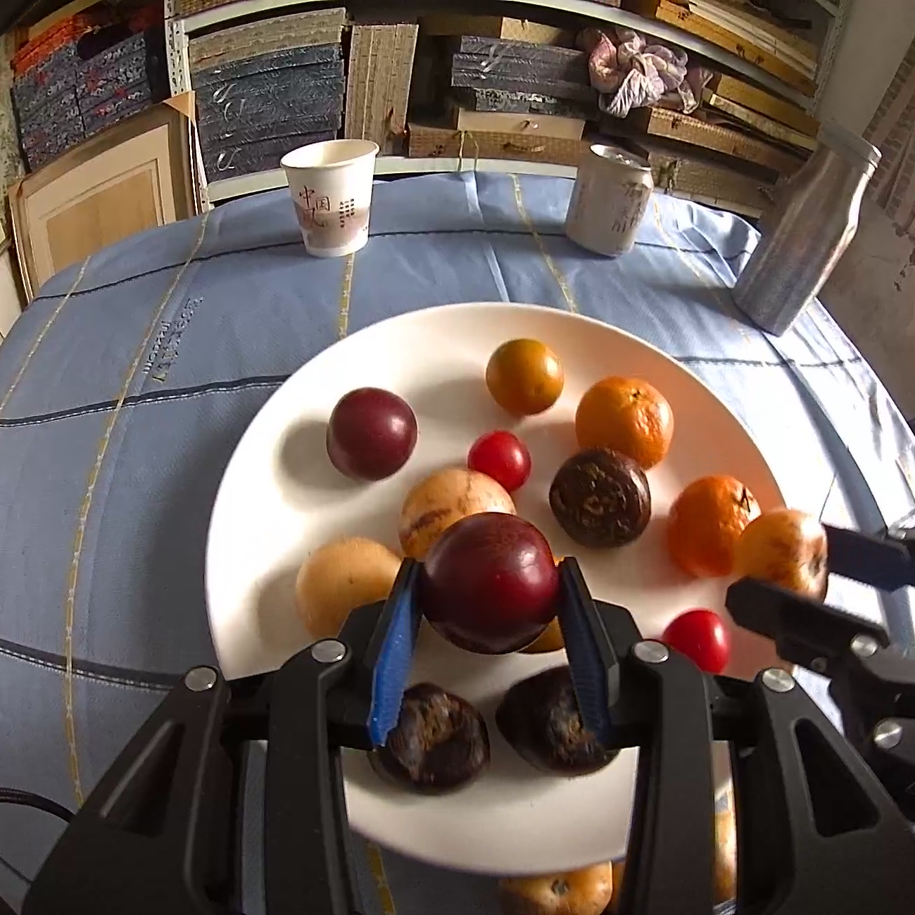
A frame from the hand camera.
Which way does the dark red plum slide in the picture if it's pulled away from the mandarin @ x=709, y=525, right or left?
left
Facing the camera, which way do I nudge the dark red plum so it gets nearer the orange speckled fruit @ x=780, y=553, my right or left?
left
If this image were projected onto a see-through screen, is the orange speckled fruit @ x=780, y=553 on the right or left for viewers on the projector's side?
right
Moving straight at a fixed speed, which of the dark red plum or the mandarin @ x=709, y=525 would take the camera more seconds to touch?
the mandarin
